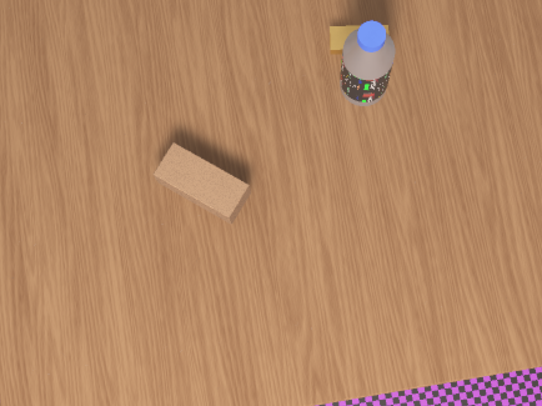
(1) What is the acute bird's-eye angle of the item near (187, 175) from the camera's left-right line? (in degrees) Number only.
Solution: 30
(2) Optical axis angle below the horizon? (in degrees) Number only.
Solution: 77
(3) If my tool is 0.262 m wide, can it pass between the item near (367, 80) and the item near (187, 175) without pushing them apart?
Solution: No.
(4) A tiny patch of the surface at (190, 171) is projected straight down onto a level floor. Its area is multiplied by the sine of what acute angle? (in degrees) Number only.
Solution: 90
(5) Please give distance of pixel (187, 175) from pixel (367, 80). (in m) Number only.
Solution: 0.230
